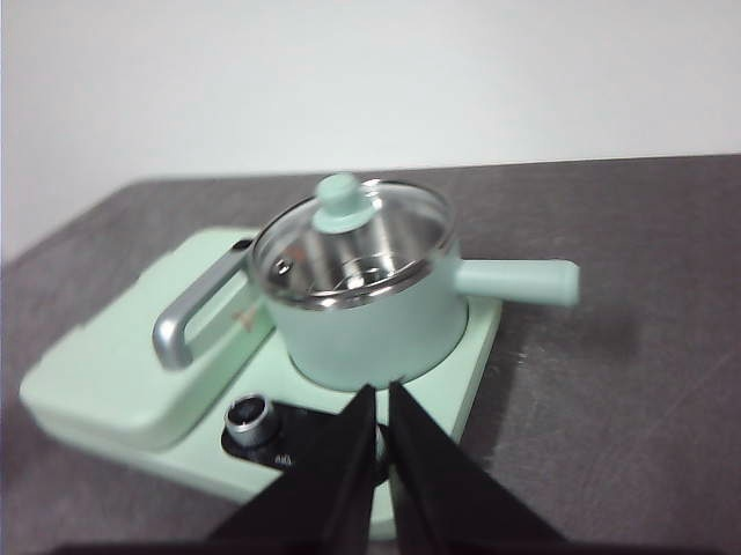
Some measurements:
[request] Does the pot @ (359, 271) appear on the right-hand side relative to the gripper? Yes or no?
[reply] No
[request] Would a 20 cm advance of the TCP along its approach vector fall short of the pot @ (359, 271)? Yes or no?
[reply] Yes
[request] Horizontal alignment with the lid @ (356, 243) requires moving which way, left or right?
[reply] From what I can see, left.
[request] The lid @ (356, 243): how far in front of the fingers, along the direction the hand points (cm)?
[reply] The lid @ (356, 243) is 27.9 cm ahead.
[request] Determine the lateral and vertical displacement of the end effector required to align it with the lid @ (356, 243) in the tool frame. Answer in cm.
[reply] You'd move 1.9 cm to the left and 5.0 cm down.
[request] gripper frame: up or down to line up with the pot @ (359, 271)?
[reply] For pointing at the pot @ (359, 271), the required vertical shift in the gripper frame is down.
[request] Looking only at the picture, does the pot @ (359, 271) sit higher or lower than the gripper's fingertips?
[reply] In the picture, the pot @ (359, 271) appears higher than the gripper's fingertips.
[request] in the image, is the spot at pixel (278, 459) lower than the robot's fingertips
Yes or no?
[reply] Yes.
